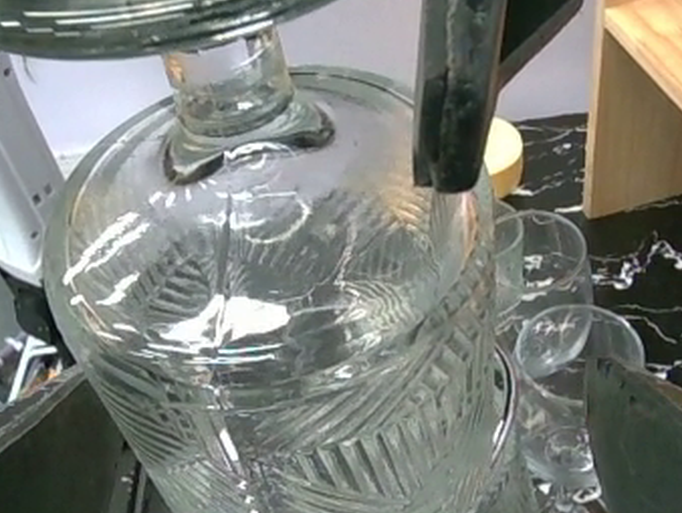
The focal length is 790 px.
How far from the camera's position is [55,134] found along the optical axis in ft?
2.98

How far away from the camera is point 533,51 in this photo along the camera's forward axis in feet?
0.37

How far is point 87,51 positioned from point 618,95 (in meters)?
0.62

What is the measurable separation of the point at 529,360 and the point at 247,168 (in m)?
0.34

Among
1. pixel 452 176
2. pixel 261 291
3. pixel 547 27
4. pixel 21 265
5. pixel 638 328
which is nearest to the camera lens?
pixel 452 176

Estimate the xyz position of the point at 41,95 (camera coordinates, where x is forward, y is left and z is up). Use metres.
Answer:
(0.873, 0.326, 0.175)

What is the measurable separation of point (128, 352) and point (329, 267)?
27mm

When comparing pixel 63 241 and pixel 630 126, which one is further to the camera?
pixel 630 126

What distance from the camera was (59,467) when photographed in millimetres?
116

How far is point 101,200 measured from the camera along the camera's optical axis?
4.26 inches

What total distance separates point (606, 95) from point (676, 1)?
0.09m

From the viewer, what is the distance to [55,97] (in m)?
0.88

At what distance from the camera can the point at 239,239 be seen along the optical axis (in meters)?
0.10

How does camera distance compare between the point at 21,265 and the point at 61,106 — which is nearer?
the point at 21,265

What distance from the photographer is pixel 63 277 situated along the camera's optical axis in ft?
0.34

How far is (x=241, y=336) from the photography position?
9.3 cm

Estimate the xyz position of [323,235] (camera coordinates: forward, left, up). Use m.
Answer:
(0.096, 0.002, 0.003)

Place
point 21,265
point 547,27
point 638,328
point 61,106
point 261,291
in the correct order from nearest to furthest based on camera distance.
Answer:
point 261,291 < point 547,27 < point 21,265 < point 638,328 < point 61,106

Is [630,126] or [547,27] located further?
[630,126]

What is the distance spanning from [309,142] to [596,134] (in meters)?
0.60

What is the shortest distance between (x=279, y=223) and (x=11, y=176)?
460mm

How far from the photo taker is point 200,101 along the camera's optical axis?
0.10 metres

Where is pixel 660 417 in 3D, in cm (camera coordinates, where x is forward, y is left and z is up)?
(11.0, -4.6, -2.3)
